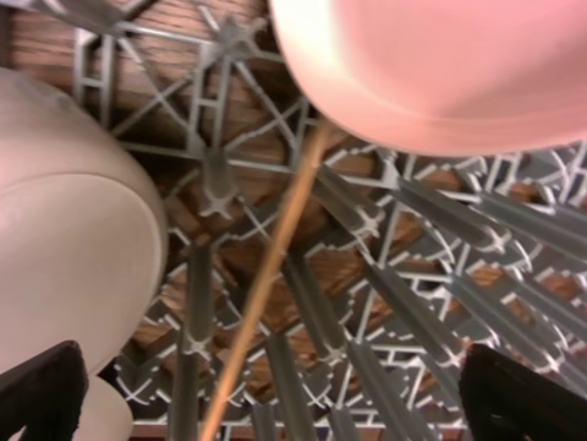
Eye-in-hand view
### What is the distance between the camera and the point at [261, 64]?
~18.8 centimetres.

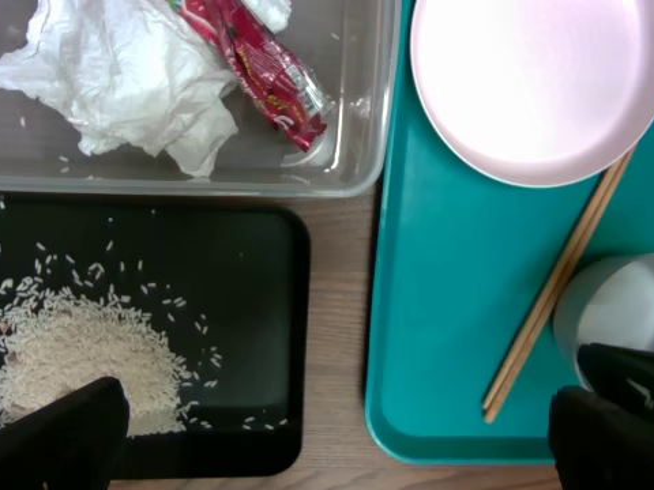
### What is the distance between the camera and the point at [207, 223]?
~30.9 centimetres.

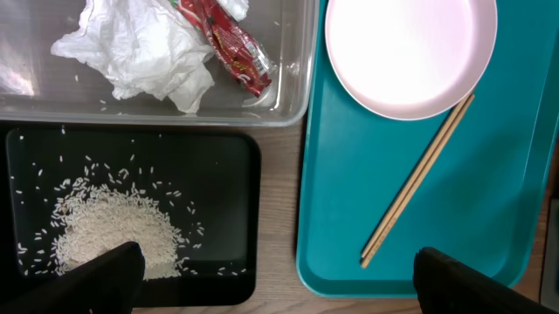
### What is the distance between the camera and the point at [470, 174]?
~34.8 centimetres.

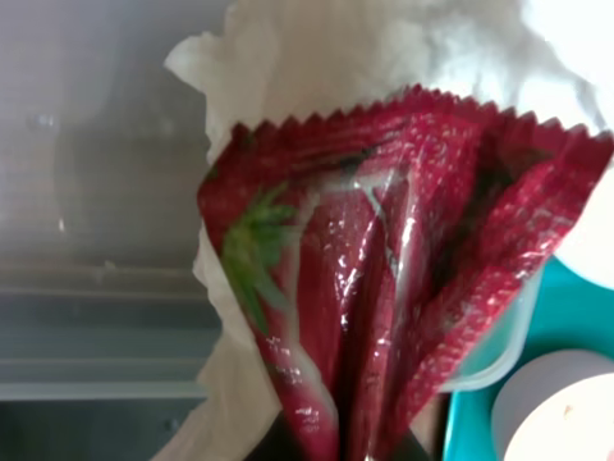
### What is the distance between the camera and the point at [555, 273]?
~25.2 centimetres.

